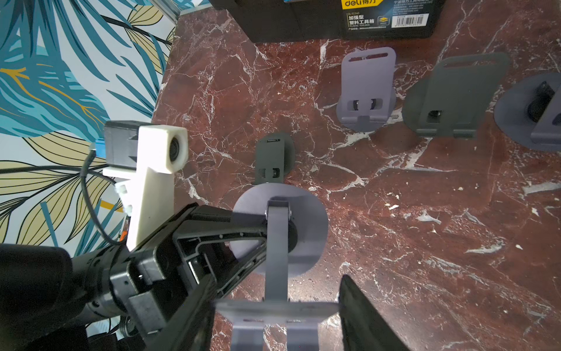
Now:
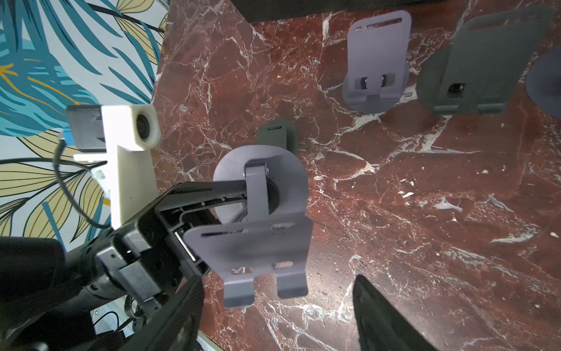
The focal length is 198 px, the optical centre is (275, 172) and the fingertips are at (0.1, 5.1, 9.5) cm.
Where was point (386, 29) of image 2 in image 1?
[374, 62]
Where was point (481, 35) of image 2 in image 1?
[454, 72]
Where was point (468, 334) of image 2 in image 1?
[446, 337]
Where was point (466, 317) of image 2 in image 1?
[444, 321]
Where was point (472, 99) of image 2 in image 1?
[448, 124]
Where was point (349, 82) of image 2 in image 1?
[342, 103]
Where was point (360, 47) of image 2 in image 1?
[352, 75]
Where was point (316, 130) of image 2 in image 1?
[311, 144]
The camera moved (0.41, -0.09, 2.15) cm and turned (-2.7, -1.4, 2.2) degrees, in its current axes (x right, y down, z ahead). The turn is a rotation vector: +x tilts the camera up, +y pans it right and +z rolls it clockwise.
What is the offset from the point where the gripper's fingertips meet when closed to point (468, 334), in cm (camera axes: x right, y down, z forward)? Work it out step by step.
Match in image 1: (446, 337)
Lens distortion: small
Without the rotation = (446, 337) rotated by (2.7, 1.4, -2.2) degrees = (454, 319)
Parallax in y = 319 - 334 = -15 px
Pixels from centre = 319 - 172 = 147 px
Depth = (focal length * move down - pixels from centre * move ahead) / parallax = (198 * (-0.09) - 147 * 2.15) / (-15) = (-17.82 - 316.05) / (-15) = -333.87 / (-15) = 22.3 cm
Right of the camera ~ 21.9 cm
Down from the camera ~ 17.0 cm
From the fingertips = (right, down, depth) - fingertips = (21.9, 17.0, 22.3) - (0.1, 5.1, 9.5) = (21.8, 11.9, 12.8) cm
Between the fingers? no
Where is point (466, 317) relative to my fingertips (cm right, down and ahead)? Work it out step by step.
Match in image 1: (444, 321)
Lens distortion: small
Without the rotation = (444, 321) rotated by (2.7, 1.4, -2.2) degrees = (452, 303)
Parallax in x = 452 - 466 = -14 px
Pixels from centre = 452 - 275 = 177 px
Depth = (focal length * move right - pixels from centre * move ahead) / parallax = (198 * 0.41 - 177 * 2.15) / (-14) = (81.18 - 380.55) / (-14) = -299.37 / (-14) = 21.4 cm
Right of the camera ~ 20.8 cm
Down from the camera ~ 14.6 cm
From the fingertips = (right, down, depth) - fingertips = (20.8, 14.6, 21.4) - (0.1, 5.1, 9.5) = (20.7, 9.5, 11.9) cm
Between the fingers? no
